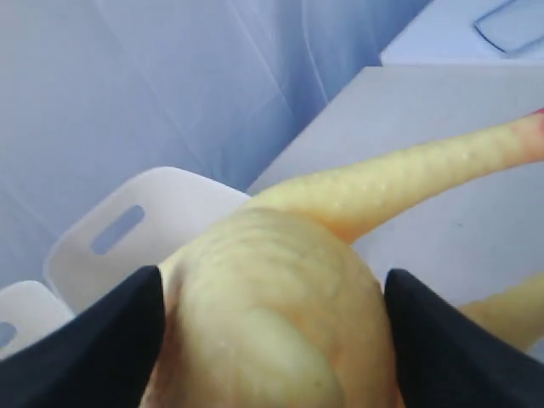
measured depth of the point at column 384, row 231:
51 centimetres.
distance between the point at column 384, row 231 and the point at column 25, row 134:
46 centimetres.
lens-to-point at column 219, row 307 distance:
9 centimetres.
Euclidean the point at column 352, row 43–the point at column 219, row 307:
93 centimetres.
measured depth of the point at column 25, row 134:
53 centimetres.
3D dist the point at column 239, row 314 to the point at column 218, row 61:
67 centimetres.
